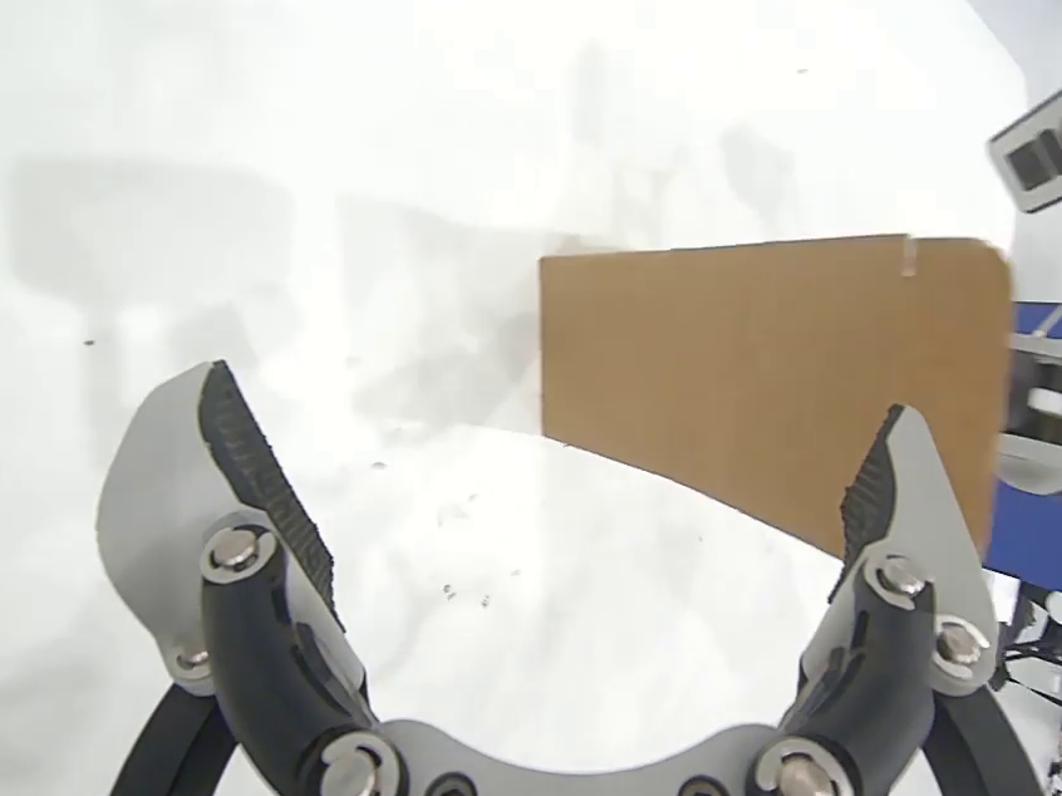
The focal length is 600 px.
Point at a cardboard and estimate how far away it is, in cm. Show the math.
Pixel: (748, 377)
Edge pixels: (774, 243), (780, 529)
Apparent span = √((780 − 774)² + (529 − 243)²) = 286 px
Actual span ≈ 8.0 cm
Distance = focal length × actual span / apparent span = 600 × 8.0 / 286 = 16.8 cm
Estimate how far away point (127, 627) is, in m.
0.179
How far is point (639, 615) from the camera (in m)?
0.331
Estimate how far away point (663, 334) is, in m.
0.199
